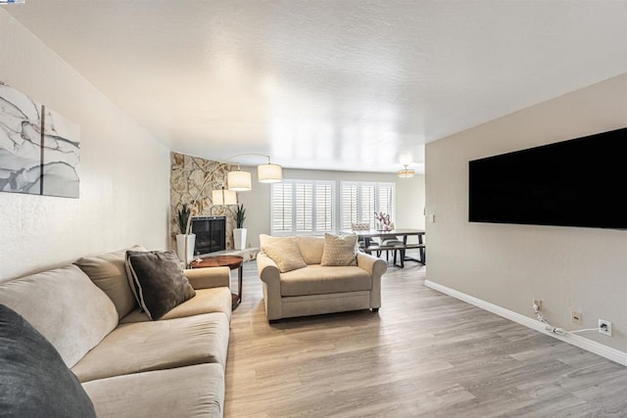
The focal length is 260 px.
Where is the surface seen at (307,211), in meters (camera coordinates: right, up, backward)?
(-0.17, -0.08, -6.98)

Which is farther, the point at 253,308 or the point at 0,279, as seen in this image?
the point at 253,308

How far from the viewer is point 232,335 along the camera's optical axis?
2.57 m

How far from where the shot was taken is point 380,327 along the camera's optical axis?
2.74 m

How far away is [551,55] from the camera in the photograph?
182 cm

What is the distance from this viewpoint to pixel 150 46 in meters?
1.70

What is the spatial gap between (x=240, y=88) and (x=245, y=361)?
2317 millimetres

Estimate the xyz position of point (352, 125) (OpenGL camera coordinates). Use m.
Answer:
(0.49, 1.05, -3.31)

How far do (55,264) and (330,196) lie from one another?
5.88 metres

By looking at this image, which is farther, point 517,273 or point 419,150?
point 419,150

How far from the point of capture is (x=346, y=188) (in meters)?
7.28

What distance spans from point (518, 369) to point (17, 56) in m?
3.94

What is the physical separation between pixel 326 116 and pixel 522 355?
115 inches

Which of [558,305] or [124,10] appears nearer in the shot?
[124,10]

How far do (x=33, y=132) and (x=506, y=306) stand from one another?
4.42 metres

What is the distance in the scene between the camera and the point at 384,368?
2.03m

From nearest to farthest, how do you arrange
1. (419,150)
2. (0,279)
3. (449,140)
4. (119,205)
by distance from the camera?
(0,279) → (119,205) → (449,140) → (419,150)

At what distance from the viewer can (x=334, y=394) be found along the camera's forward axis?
1.75 meters

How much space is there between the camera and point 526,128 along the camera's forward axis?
275 cm

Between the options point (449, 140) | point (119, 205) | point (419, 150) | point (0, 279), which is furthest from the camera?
point (419, 150)

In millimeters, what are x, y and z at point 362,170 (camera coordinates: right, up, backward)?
(1366, 1055, -7211)

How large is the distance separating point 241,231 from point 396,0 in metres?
5.26

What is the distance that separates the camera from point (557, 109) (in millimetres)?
2477
